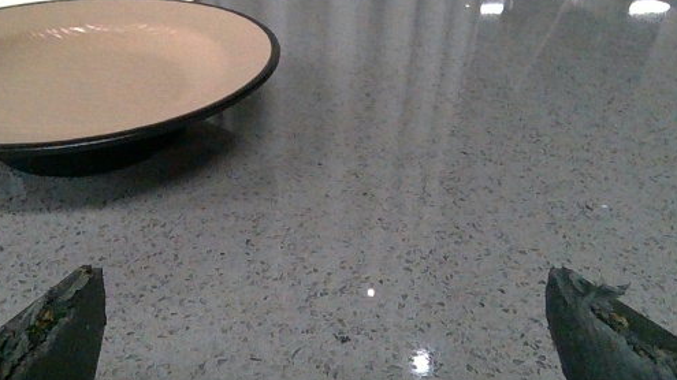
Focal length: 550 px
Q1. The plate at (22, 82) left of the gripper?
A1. Yes.

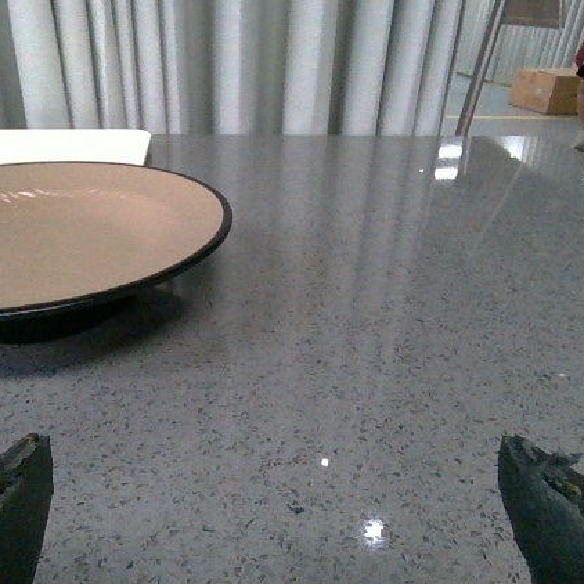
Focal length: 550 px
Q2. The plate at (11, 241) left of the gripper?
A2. Yes.

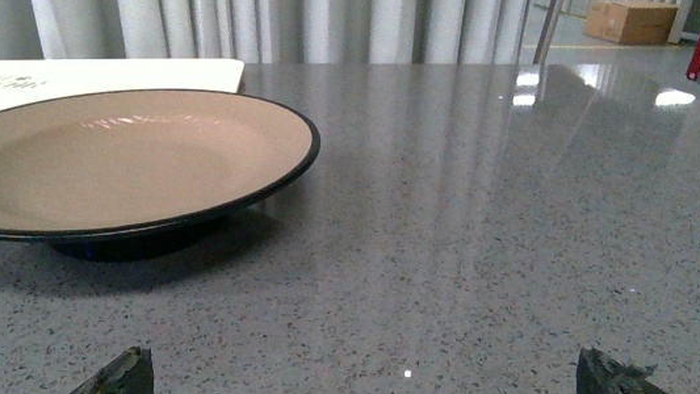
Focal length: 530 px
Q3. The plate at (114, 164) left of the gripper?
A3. Yes.

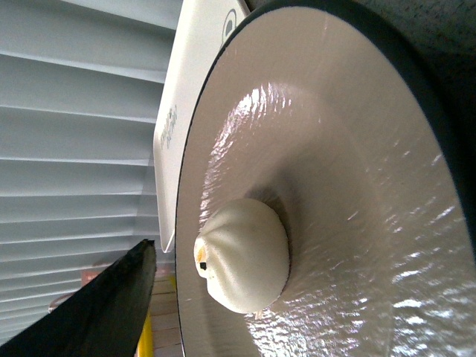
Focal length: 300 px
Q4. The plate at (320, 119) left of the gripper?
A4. No.

